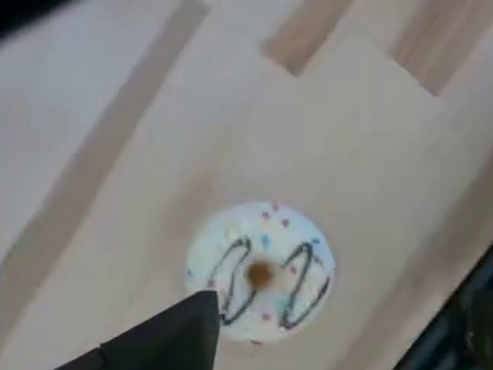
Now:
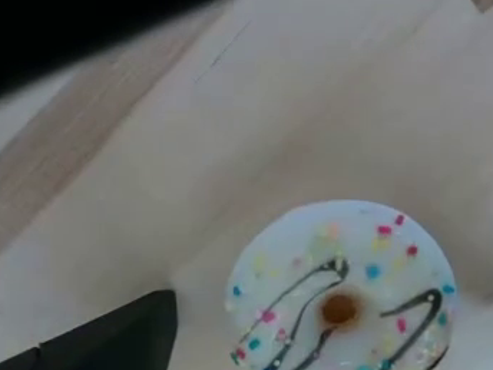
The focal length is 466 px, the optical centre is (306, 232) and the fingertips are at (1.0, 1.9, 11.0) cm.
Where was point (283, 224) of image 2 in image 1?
[207, 229]
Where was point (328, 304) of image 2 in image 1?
[248, 268]
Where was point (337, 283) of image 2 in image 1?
[247, 253]
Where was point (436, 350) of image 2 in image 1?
[321, 281]
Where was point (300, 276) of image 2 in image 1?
[223, 254]
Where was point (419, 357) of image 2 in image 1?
[311, 288]
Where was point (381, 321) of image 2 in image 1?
[282, 271]
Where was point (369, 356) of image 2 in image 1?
[281, 295]
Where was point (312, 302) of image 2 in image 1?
[237, 269]
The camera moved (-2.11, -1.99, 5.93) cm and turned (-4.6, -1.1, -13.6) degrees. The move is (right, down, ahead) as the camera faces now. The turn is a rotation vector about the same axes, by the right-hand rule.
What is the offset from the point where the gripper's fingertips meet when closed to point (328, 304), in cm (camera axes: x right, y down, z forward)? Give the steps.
Match in image 1: (248, 268)
Lens distortion: small
Without the rotation = (248, 268) rotated by (4.6, 1.1, 13.6) degrees = (255, 217)
Shift in y = 217 - 304 = -87 px
Pixels from centre = 217 - 232 = -15 px
Depth = (focal length * move down - pixels from centre * move ahead) / shift = (466 * (-1.99) - (-15) * 5.93) / (-87) = (-927.34 - (-88.95)) / (-87) = -838.39 / (-87) = 9.6 cm
Right of the camera = (x - centre x) * depth / focal length = (328 - 306) * 9.6 / 466 = 0.5 cm
Down from the camera = (y - centre y) * depth / focal length = (304 - 232) * 9.6 / 466 = 1.5 cm
Offset = (right, down, depth) - fingertips = (0.5, 1.5, 9.6) - (1.0, 1.9, 11.0) = (-0.5, -0.4, -1.4) cm
If I closed now, would that point be between the fingertips? yes
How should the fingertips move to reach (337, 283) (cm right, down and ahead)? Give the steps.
Match in image 1: (247, 253)
Lens distortion: small
Without the rotation = (247, 253) rotated by (4.6, 1.1, 13.6) degrees = (257, 203)
Shift in x = 257 - 337 = -80 px
Pixels from centre = 257 - 306 = -49 px
Depth = (focal length * move right - pixels from centre * move ahead) / shift = (466 * (-2.11) - (-49) * 5.93) / (-80) = (-983.26 - (-290.57)) / (-80) = -692.69 / (-80) = 8.7 cm
Right of the camera = (x - centre x) * depth / focal length = (337 - 306) * 8.7 / 466 = 0.6 cm
Down from the camera = (y - centre y) * depth / focal length = (283 - 232) * 8.7 / 466 = 1.0 cm
Offset = (right, down, depth) - fingertips = (0.6, 1.0, 8.7) - (1.0, 1.9, 11.0) = (-0.4, -0.9, -2.3) cm
If I closed now, would that point be between the fingertips? maybe
